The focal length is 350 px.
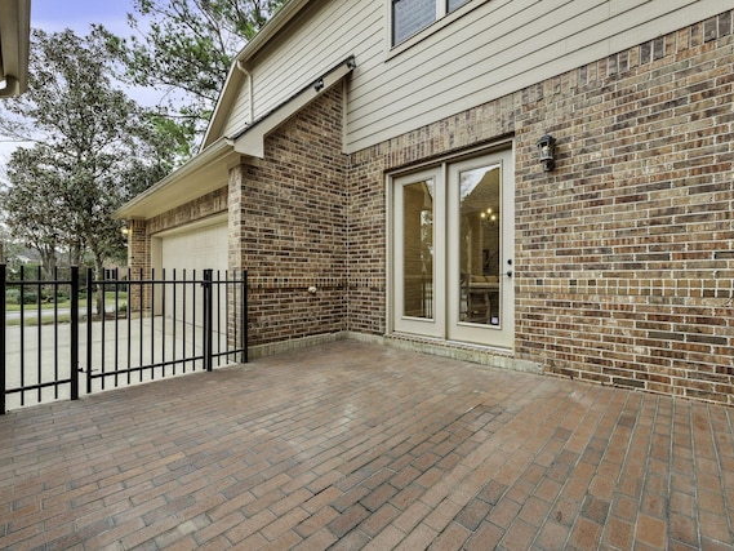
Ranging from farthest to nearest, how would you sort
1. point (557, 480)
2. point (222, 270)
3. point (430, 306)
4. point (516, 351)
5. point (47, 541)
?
point (222, 270), point (430, 306), point (516, 351), point (557, 480), point (47, 541)

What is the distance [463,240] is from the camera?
4313 mm

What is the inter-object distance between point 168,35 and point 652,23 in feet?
40.6

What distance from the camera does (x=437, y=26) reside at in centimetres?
441

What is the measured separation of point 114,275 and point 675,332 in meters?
5.12

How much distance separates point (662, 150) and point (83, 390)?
539 cm

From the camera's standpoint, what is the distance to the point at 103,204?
8925 mm

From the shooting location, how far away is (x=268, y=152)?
15.3 ft

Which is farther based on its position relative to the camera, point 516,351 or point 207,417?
point 516,351

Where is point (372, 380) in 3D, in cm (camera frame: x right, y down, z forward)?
(5, 101, 342)

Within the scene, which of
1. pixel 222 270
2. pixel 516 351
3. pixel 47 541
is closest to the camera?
pixel 47 541

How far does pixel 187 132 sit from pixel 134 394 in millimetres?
11073

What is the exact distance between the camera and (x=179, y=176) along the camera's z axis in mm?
5268

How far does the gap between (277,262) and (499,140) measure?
310 centimetres

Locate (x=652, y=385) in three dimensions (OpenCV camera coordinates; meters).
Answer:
(2.36, 0.91, 2.90)

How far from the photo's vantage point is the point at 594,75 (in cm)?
323

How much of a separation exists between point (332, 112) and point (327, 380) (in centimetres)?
405

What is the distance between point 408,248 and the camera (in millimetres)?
4946

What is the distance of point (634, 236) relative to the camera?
2.98 metres

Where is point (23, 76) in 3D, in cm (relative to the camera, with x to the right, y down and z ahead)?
(-271, -157, 284)

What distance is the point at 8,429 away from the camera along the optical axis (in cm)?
242

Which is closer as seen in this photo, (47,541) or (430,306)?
(47,541)

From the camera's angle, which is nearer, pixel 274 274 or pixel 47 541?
pixel 47 541
